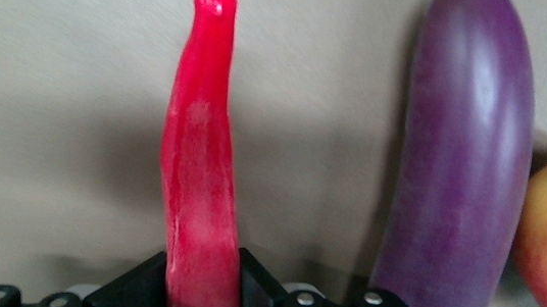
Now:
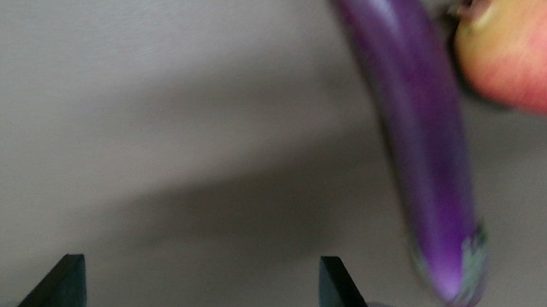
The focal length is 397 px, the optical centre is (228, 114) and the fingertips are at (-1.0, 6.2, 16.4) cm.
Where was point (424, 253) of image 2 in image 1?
out of view
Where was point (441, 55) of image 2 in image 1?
[518, 199]
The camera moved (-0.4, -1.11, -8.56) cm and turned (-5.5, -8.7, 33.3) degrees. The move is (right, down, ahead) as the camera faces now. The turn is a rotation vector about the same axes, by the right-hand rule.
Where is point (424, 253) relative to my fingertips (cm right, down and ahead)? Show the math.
In image 1: out of view, so can't triangulate
Depth ≈ 21.7 cm
Right of the camera = (x − centre x) × depth / focal length = (424 − 228) × 21.7 / 397 = 10.7 cm
Down from the camera = (y − centre y) × depth / focal length = (253 − 114) × 21.7 / 397 = 7.6 cm
From the fingertips = (right, down, depth) − fingertips = (10.7, 7.6, 21.7) − (-1.0, 6.2, 16.4) = (11.7, 1.4, 5.3) cm
Between the fingers? no
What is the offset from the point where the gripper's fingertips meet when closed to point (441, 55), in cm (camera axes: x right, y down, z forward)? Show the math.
In image 1: (518, 199)
Lens distortion: small
Corrected for the turn = (518, 199) rotated by (5.5, 8.7, -33.3) degrees = (610, -45)
Parallax in x = 610 − 441 = 169 px
Pixels from centre = 610 − 228 = 382 px
Depth = (focal length × move right − pixels from centre × move ahead) / parallax = (397 × (-0.4) − 382 × (-8.56)) / 169 = (-158.8 − (-3269.92)) / 169 = 3111.12 / 169 = 18.4 cm
Right of the camera = (x − centre x) × depth / focal length = (441 − 228) × 18.4 / 397 = 9.9 cm
Down from the camera = (y − centre y) × depth / focal length = (55 − 114) × 18.4 / 397 = -2.7 cm
From the fingertips = (right, down, depth) − fingertips = (9.9, -2.7, 18.4) − (-1.0, 6.2, 16.4) = (10.9, -8.9, 2.0) cm
Between the fingers? no
